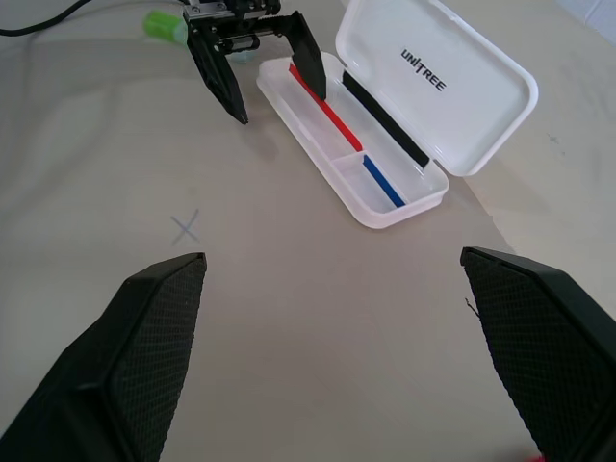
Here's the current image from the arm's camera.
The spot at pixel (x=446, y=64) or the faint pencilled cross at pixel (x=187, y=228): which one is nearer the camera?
the faint pencilled cross at pixel (x=187, y=228)
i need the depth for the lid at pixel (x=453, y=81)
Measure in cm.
28.4 centimetres
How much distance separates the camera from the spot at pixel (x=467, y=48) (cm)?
26.8 centimetres
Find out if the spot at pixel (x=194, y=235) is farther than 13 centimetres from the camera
yes
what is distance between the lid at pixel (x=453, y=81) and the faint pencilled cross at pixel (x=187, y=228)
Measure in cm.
22.1 centimetres
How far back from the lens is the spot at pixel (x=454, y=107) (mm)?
290 millimetres
